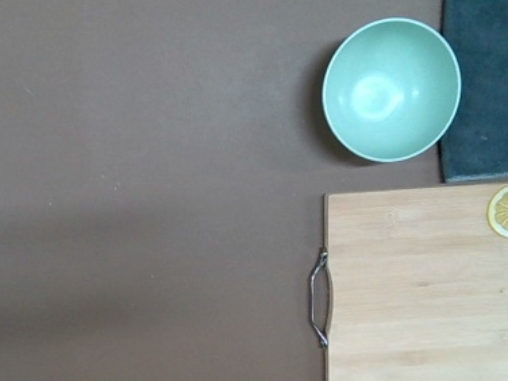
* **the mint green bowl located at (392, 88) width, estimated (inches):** 5.0
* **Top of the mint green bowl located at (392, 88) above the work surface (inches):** 1.8
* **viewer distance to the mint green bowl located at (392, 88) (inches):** 21.0
